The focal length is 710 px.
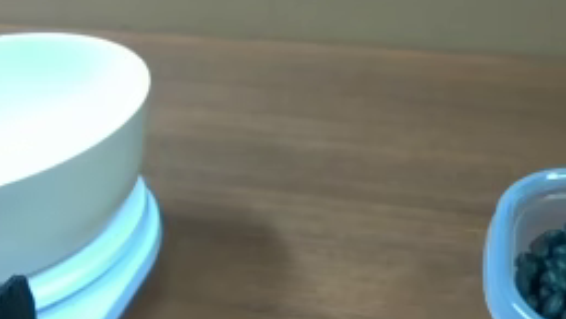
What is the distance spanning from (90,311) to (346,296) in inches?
4.76

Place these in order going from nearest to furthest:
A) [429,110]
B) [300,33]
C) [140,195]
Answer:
[140,195], [429,110], [300,33]

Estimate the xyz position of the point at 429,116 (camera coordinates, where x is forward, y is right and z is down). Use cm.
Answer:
(51.8, 10.9, -3.1)

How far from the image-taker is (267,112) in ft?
1.772

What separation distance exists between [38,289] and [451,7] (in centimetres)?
40.7

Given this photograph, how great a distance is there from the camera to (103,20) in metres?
0.711

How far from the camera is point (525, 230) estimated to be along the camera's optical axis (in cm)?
30.7

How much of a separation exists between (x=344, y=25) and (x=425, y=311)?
1.124 feet

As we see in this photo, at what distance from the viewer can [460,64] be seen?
58.7 centimetres

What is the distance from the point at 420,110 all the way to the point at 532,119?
3.25 inches

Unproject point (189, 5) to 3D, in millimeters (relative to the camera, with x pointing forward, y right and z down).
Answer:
(674, -87, -146)

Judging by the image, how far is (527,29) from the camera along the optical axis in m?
0.585

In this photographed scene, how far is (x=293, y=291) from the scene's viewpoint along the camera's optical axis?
376 millimetres

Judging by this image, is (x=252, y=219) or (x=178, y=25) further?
(x=178, y=25)

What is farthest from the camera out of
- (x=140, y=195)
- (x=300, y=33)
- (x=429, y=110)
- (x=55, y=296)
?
(x=300, y=33)

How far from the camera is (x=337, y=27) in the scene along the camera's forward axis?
63.9cm

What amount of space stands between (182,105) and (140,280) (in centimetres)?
21.0

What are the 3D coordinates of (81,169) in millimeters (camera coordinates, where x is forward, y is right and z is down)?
(313, -82, 3)

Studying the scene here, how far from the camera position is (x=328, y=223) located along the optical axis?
0.420 metres

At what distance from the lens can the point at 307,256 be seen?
15.67 inches

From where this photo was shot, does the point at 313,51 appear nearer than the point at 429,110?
No

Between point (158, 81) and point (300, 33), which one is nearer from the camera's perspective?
point (158, 81)

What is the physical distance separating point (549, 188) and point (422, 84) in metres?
0.260
